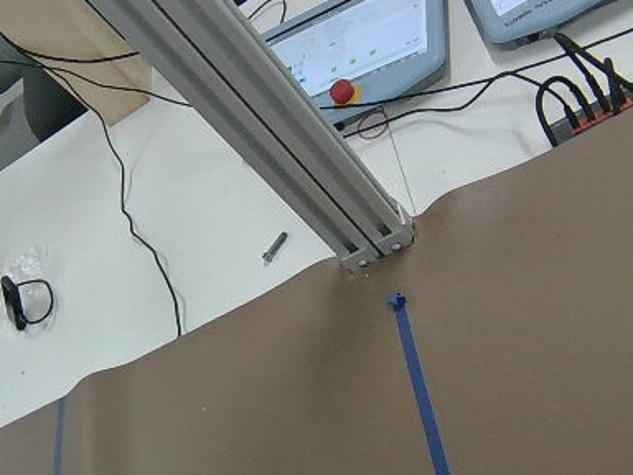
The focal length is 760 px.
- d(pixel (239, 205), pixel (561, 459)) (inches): 23.3
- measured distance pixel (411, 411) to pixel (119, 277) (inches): 23.5
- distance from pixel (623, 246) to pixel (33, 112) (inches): 48.1
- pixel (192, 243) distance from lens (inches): 39.8
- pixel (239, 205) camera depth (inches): 39.3
